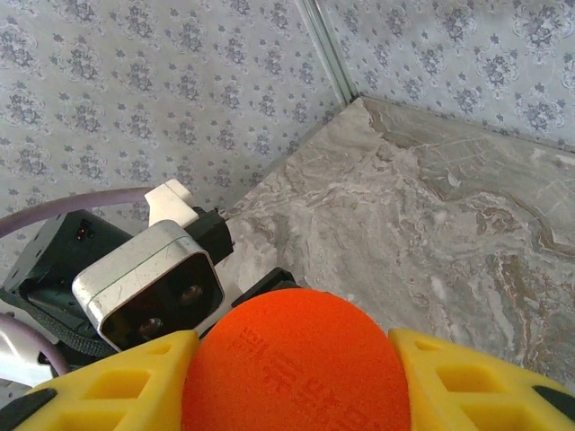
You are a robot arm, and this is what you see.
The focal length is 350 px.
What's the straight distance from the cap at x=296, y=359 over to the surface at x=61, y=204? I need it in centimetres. 13.5
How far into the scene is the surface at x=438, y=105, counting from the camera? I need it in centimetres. 63.5
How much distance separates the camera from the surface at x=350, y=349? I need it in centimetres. 7.6
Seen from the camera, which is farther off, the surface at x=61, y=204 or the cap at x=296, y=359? surface at x=61, y=204
